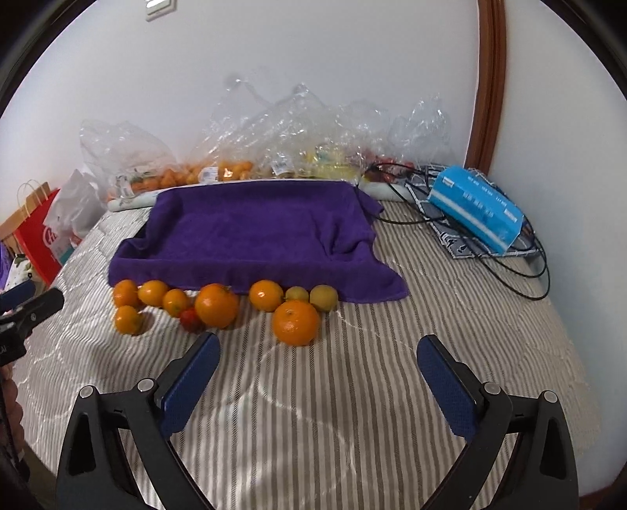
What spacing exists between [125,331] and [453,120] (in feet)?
2.488

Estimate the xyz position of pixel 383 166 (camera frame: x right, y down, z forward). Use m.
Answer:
(0.122, -0.189, 0.412)

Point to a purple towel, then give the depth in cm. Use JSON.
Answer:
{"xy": [255, 231], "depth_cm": 33.5}

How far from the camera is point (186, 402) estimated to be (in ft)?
0.234

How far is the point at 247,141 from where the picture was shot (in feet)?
1.434

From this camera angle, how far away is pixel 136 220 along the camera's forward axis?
389mm

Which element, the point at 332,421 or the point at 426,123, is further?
the point at 426,123

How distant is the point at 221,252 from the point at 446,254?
1.031ft

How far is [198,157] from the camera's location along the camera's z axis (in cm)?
44.6

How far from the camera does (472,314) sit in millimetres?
236

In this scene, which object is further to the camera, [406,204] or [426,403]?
[406,204]

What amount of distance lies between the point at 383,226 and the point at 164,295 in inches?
12.33

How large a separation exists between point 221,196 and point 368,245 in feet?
0.913

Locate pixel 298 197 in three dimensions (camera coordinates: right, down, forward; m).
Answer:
(-0.032, -0.116, 0.390)

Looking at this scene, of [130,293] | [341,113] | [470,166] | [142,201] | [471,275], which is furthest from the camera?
[470,166]

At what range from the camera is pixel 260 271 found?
0.242 metres

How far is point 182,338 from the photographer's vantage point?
0.213 meters

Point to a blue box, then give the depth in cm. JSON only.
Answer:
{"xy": [476, 208], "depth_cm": 29.5}

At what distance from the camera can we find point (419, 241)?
33.3 cm
